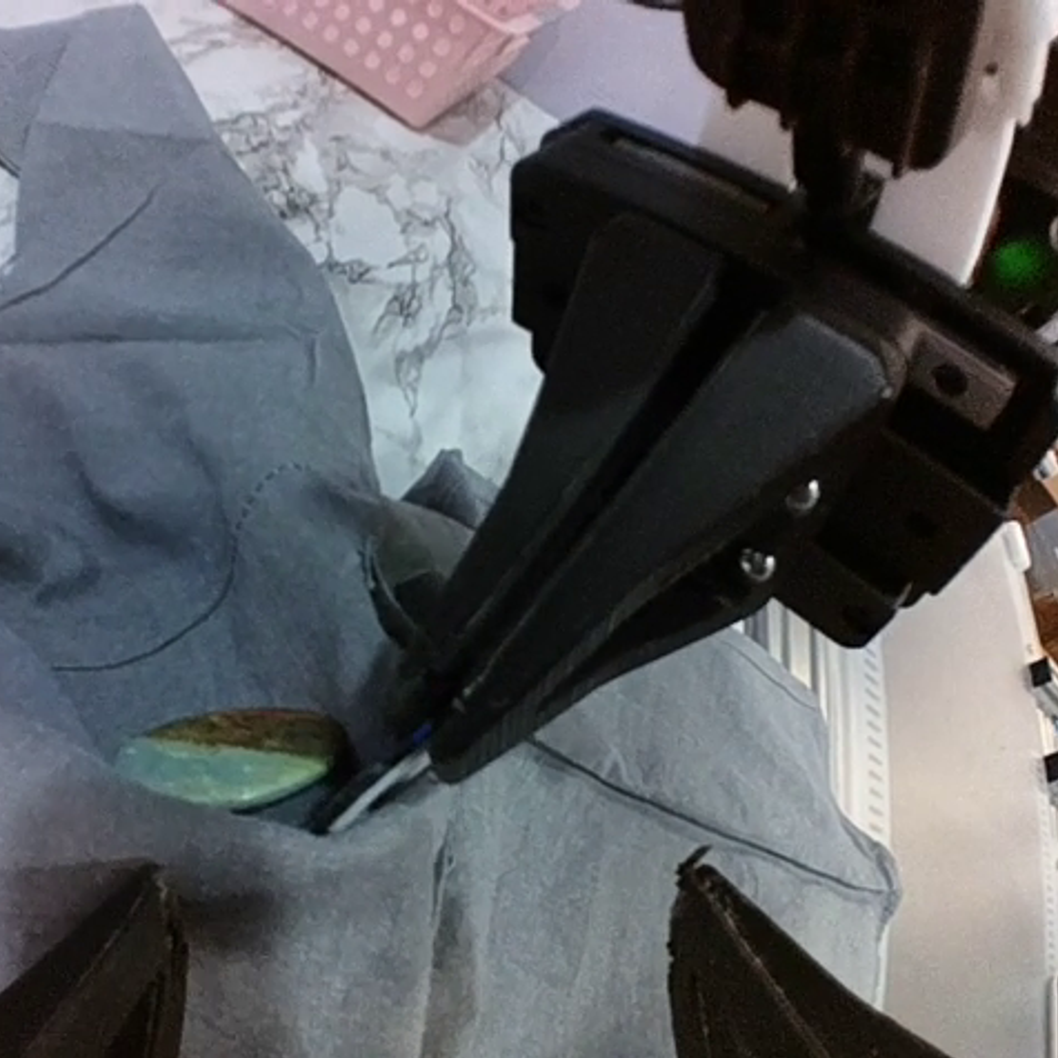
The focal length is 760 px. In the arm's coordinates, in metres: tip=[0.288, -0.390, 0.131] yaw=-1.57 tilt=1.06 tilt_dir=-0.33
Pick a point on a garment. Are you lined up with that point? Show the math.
Garment: pixel (132, 554)
Where the gripper would land if lowered straight down: (208, 909)
Error right in the image ≈ -0.036 m
Error up in the image ≈ 0.093 m
Image right, in the arm's axes = (cos(yaw), sin(yaw)) = (cos(-1.57), sin(-1.57)) = (0.001, -1.000)
Image up, in the arm's axes = (-sin(yaw), cos(yaw)) = (1.000, 0.001)
Move = error right × image right + error up × image up = -0.036 × (0.001, -1.000) + 0.093 × (1.000, 0.001) = (0.093, 0.036) m
New position = tip + move = (0.288, -0.390) + (0.093, 0.036) = (0.381, -0.354) m
Distance to move = √(0.093² + 0.036²) = 0.100 m
Lined up (within 0.02 m)? 0.100 ≥ 0.02, so no
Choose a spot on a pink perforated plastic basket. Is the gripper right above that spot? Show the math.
Pink perforated plastic basket: pixel (418, 56)
Where the gripper would land if lowered straight down: (208, 909)
Error right in the image ≈ 0.031 m
Error up in the image ≈ 0.399 m
Image right, in the arm's axes = (cos(yaw), sin(yaw)) = (cos(-1.57), sin(-1.57)) = (0.001, -1.000)
Image up, in the arm's axes = (-sin(yaw), cos(yaw)) = (1.000, 0.001)
Move = error right × image right + error up × image up = 0.031 × (0.001, -1.000) + 0.399 × (1.000, 0.001) = (0.399, -0.031) m
New position = tip + move = (0.288, -0.390) + (0.399, -0.031) = (0.687, -0.421) m
Distance to move = √(0.399² + (-0.031)²) = 0.400 m
Lined up (within 0.02 m)? 0.400 ≥ 0.02, so no
